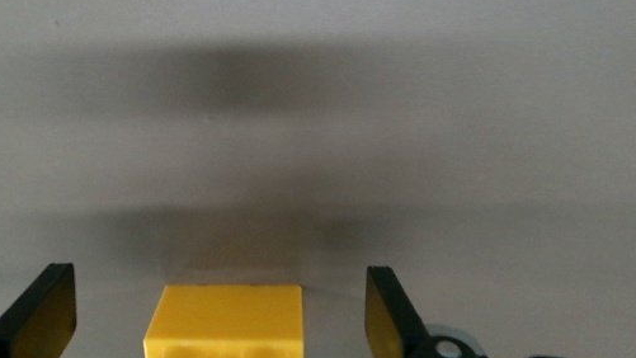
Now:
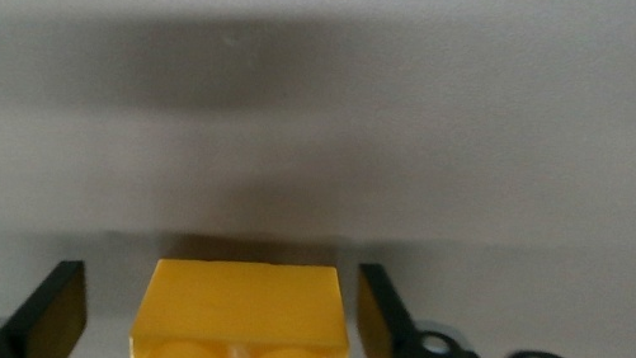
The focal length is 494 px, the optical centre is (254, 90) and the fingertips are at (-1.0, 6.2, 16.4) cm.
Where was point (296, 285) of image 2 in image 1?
[271, 303]
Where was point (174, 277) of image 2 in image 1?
[177, 297]
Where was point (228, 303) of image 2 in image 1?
[219, 319]
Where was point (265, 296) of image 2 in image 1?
[247, 313]
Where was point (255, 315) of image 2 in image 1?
[239, 327]
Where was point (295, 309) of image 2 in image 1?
[269, 321]
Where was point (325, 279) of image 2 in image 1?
[292, 297]
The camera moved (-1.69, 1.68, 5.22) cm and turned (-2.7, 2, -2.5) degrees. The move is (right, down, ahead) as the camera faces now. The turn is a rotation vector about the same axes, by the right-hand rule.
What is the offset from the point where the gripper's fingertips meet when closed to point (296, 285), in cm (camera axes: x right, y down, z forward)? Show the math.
Same point in image 1: (271, 303)
Lens distortion: small
With the camera's turn undone = (271, 303) rotated by (2.7, -2, 2.5) degrees = (245, 276)
Disparity in x = 245 - 296 = -51 px
Pixels from centre = 245 - 254 = -9 px
Depth = (focal length * move right - pixels from centre * move ahead) / disparity = (494 * (-1.69) - (-9) * 5.22) / (-51) = (-834.86 - (-46.98)) / (-51) = -787.88 / (-51) = 15.4 cm
Right of the camera = (x - centre x) * depth / focal length = (296 - 254) * 15.4 / 494 = 1.3 cm
Down from the camera = (y - centre y) * depth / focal length = (285 - 90) * 15.4 / 494 = 6.1 cm
Offset = (right, down, depth) - fingertips = (1.3, 6.1, 15.4) - (-1.0, 6.2, 16.4) = (2.3, -0.1, -1.0) cm
Between the fingers? maybe
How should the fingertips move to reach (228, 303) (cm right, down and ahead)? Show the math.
Same point in image 1: (219, 319)
Lens distortion: small
With the camera's turn undone = (219, 319) rotated by (2.7, -2, 2.5) degrees = (193, 290)
Disparity in x = 193 - 228 = -35 px
Pixels from centre = 193 - 254 = -61 px
Depth = (focal length * move right - pixels from centre * move ahead) / disparity = (494 * (-1.69) - (-61) * 5.22) / (-35) = (-834.86 - (-318.42)) / (-35) = -516.44 / (-35) = 14.8 cm
Right of the camera = (x - centre x) * depth / focal length = (228 - 254) * 14.8 / 494 = -0.8 cm
Down from the camera = (y - centre y) * depth / focal length = (303 - 90) * 14.8 / 494 = 6.4 cm
Offset = (right, down, depth) - fingertips = (-0.8, 6.4, 14.8) - (-1.0, 6.2, 16.4) = (0.2, 0.2, -1.6) cm
Between the fingers? yes
